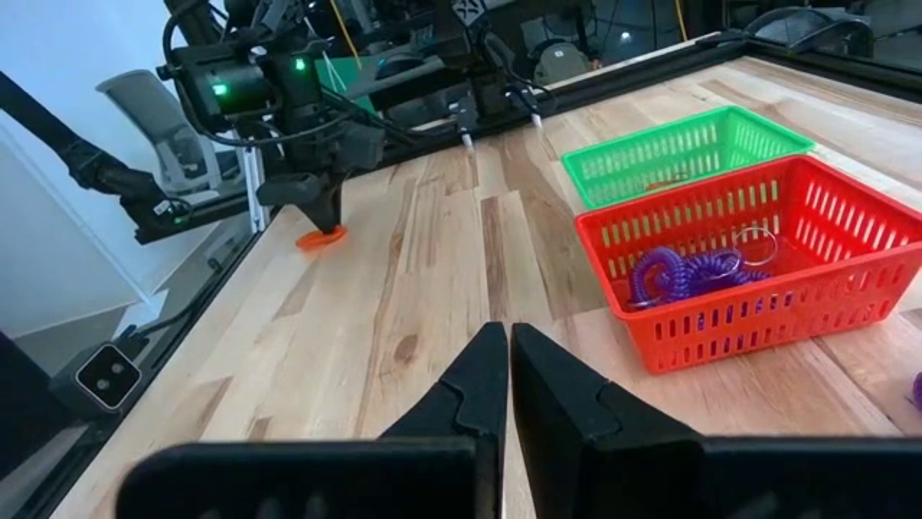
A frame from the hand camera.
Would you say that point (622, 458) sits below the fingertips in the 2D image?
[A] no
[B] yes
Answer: B
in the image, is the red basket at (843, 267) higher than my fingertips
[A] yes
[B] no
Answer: A
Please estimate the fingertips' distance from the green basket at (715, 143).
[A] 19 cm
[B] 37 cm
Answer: B
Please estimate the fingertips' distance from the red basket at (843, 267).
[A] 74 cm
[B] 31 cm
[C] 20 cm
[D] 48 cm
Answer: C
